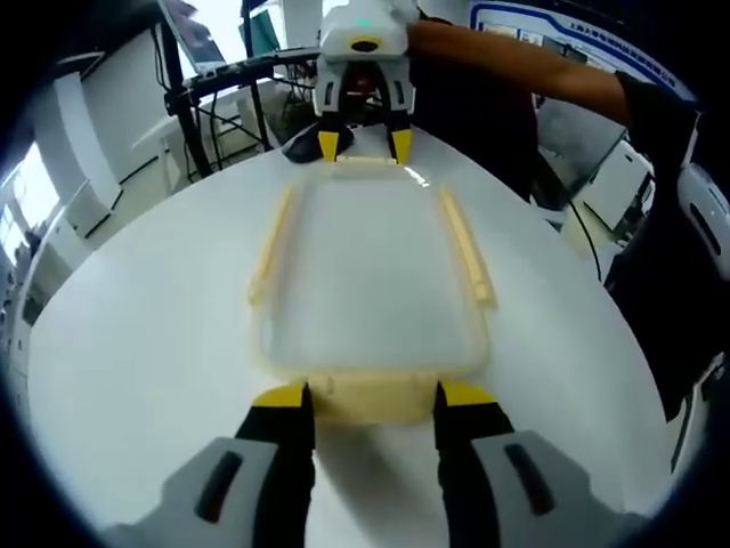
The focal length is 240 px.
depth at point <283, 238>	193 millimeters
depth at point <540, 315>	145 millimeters
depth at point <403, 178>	241 millimeters
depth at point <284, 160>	279 millimeters
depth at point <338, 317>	150 millimeters
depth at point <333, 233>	194 millimeters
